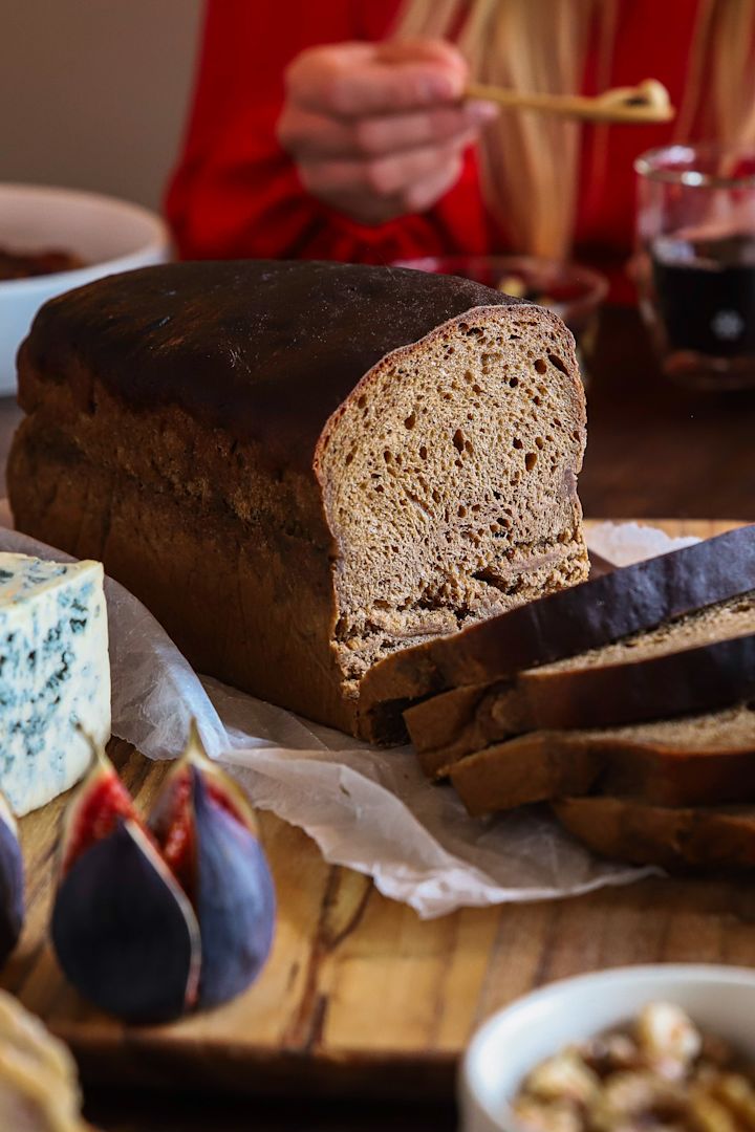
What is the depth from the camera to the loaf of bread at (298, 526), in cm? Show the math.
Opposite edges: (7, 489), (578, 489)
Physical size across the line of sight ≈ 14.5 cm
Size in pixels = 578 - 7 = 571 px
Focal length ≈ 2440 px
Depth = focal length * physical size / size in pixels = 2440 * 14.5 / 571 = 62.0 cm
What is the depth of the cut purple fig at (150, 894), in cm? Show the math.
Opposite edges: (192, 725), (192, 1013)
Physical size across the line of sight ≈ 5.6 cm
Size in pixels = 1013 - 725 = 288 px
Depth = focal length * physical size / size in pixels = 2440 * 5.6 / 288 = 47.4 cm
